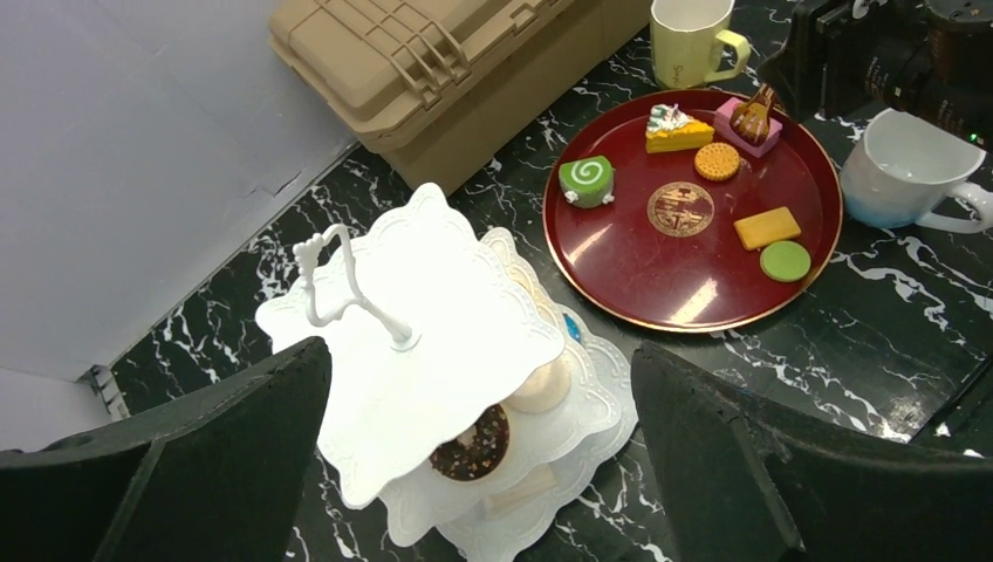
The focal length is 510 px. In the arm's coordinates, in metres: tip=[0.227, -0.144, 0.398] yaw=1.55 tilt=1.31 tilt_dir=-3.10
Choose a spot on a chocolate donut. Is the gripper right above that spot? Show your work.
Chocolate donut: at (466, 457)
Spot straight below the gripper: (562, 445)
Gap right in the image ≈ -0.068 m
Gap up in the image ≈ -0.008 m
Image right, in the arm's axes = (cos(yaw), sin(yaw)) = (cos(1.55), sin(1.55)) = (0.021, 1.000)
Image up, in the arm's axes = (-sin(yaw), cos(yaw)) = (-1.000, 0.021)
Move = gap right × image right + gap up × image up = -0.068 × (0.021, 1.000) + (-0.008) × (-1.000, 0.021) = (0.007, -0.068) m
New position = tip + move = (0.227, -0.144) + (0.007, -0.068) = (0.234, -0.212) m
Length of the move = √(0.007² + (-0.068)²) = 0.068 m
Lined up (within 0.02 m)? 0.068 ≥ 0.02, so no
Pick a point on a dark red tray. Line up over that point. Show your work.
Dark red tray: at (677, 283)
Spot straight below the gripper: (562, 445)
Gap right in the image ≈ 0.117 m
Gap up in the image ≈ 0.174 m
Image right, in the arm's axes = (cos(yaw), sin(yaw)) = (cos(1.55), sin(1.55)) = (0.021, 1.000)
Image up, in the arm's axes = (-sin(yaw), cos(yaw)) = (-1.000, 0.021)
Move = gap right × image right + gap up × image up = 0.117 × (0.021, 1.000) + 0.174 × (-1.000, 0.021) = (-0.172, 0.121) m
New position = tip + move = (0.227, -0.144) + (-0.172, 0.121) = (0.055, -0.023) m
Length of the move = √((-0.172)² + 0.121²) = 0.210 m
Lined up to begin with (within 0.02 m)? 0.210 ≥ 0.02, so no
